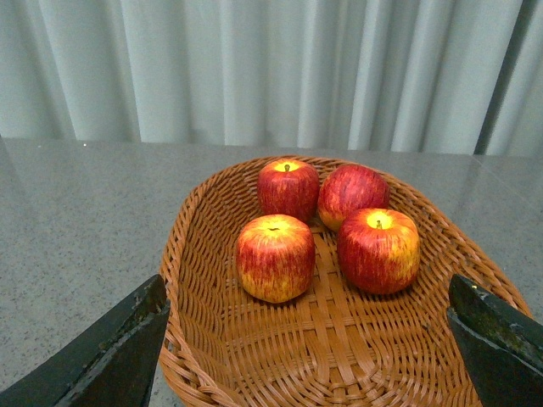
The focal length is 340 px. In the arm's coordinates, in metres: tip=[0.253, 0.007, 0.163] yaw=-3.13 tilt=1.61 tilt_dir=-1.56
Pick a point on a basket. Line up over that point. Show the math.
Basket: pixel (182, 254)
Where the gripper would land: below the picture
Gap right in the picture ≈ -0.074 m
Gap up in the picture ≈ 0.132 m
Picture right, in the arm's axes = (cos(yaw), sin(yaw)) = (cos(-3.13), sin(-3.13)) = (-1.000, -0.012)
Picture up, in the arm's axes = (-sin(yaw), cos(yaw)) = (0.012, -1.000)
Move = gap right * picture right + gap up * picture up = -0.074 * (-1.000, -0.012) + 0.132 * (0.012, -1.000) = (0.076, -0.131) m
Goal = tip + move = (0.253, 0.007) + (0.076, -0.131) = (0.329, -0.124) m
Distance to move = sqrt(0.076^2 + (-0.131)^2) = 0.151 m
Lined up before moving (within 0.02 m)? 0.151 >= 0.02, so no
